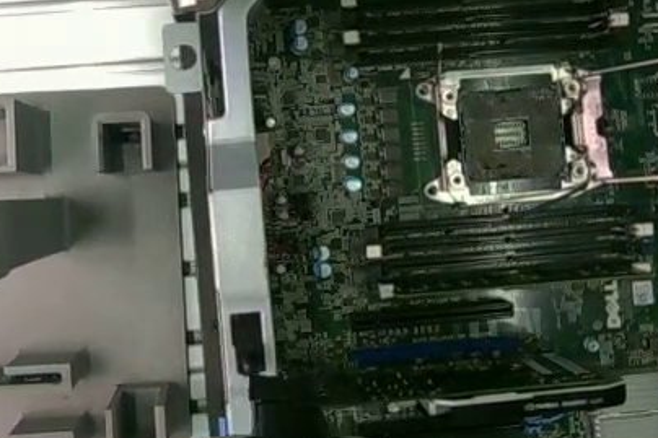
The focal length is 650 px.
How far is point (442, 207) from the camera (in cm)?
35.9
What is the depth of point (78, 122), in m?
0.370
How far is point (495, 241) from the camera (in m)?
0.358
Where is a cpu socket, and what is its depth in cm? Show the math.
Position in the image: (507, 142)
Opposite edges: (439, 139), (572, 130)
Size in pixels = √((572 - 439)² + (139 - 130)²) = 133 px
Actual size ≈ 7.7 cm
Distance = focal length · actual size / size in pixels = 650 · 7.7 / 133 = 37.6 cm
